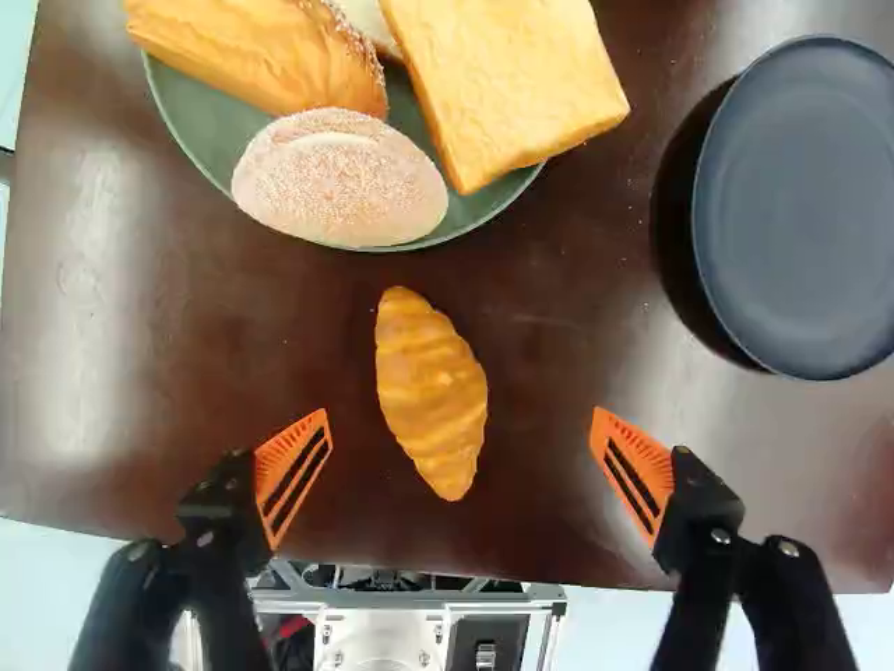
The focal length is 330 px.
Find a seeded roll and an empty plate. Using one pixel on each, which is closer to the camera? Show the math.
Seeded roll: pixel (340, 178), depth ≈ 15.6 cm
Empty plate: pixel (803, 210), depth ≈ 25.1 cm
Depths: 15.6 < 25.1
Answer: seeded roll
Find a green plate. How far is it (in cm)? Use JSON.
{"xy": [488, 210], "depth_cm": 21.4}
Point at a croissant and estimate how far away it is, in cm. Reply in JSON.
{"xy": [433, 393], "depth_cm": 19.5}
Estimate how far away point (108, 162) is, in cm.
19.8
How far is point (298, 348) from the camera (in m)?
0.226
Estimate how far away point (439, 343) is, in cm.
20.2
